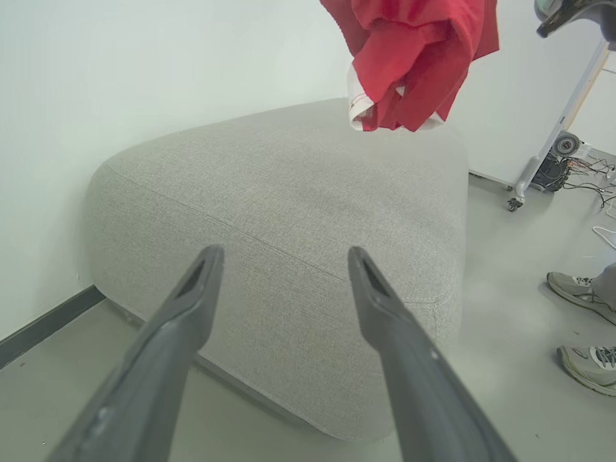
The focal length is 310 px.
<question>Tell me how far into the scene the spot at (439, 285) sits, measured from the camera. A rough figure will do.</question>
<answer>approx. 0.4 m</answer>
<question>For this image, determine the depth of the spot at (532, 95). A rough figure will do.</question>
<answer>approx. 1.6 m</answer>
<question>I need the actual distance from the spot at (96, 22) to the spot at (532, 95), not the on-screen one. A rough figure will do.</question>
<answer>approx. 1.9 m</answer>
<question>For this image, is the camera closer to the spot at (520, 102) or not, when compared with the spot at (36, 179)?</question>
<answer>no</answer>
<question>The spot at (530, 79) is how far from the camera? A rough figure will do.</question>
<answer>approx. 1.6 m</answer>
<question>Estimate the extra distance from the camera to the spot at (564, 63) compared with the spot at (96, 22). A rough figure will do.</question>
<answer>approx. 1.1 m</answer>
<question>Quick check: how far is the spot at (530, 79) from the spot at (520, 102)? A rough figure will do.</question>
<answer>approx. 0.1 m</answer>
